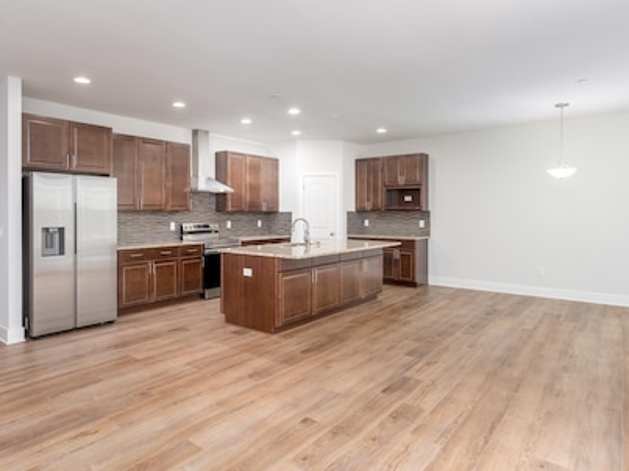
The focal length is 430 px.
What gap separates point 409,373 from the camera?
3.63 meters

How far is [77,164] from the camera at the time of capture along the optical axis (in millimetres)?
4844

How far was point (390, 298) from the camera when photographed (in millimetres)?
6641

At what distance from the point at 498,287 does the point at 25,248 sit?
6.83 metres

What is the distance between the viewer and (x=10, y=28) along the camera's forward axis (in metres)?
2.90

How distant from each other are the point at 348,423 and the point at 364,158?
6.28 meters

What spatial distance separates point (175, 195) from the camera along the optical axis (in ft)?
20.9

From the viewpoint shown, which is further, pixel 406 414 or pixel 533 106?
pixel 533 106

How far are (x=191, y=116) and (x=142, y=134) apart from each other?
87 cm

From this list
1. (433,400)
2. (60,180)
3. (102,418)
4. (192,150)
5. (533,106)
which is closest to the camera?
(102,418)

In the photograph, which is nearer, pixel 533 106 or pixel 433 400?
pixel 433 400

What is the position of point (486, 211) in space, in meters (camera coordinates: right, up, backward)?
(2.84, 0.43, -7.37)

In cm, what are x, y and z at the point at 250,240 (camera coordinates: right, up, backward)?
(-113, -8, -729)

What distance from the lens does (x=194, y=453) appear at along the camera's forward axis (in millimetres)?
2367

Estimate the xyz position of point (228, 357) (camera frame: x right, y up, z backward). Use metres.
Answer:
(-0.79, -1.10, -3.88)

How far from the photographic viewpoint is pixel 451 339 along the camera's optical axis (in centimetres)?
462

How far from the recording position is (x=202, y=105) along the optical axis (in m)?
5.21

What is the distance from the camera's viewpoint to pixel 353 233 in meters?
8.62

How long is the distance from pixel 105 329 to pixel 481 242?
19.4 ft

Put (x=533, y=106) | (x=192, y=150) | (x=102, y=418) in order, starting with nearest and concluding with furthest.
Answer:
(x=102, y=418), (x=533, y=106), (x=192, y=150)

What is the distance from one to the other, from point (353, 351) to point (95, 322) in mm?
2986

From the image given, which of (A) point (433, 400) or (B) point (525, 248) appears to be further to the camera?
(B) point (525, 248)

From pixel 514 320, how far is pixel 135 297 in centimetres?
478
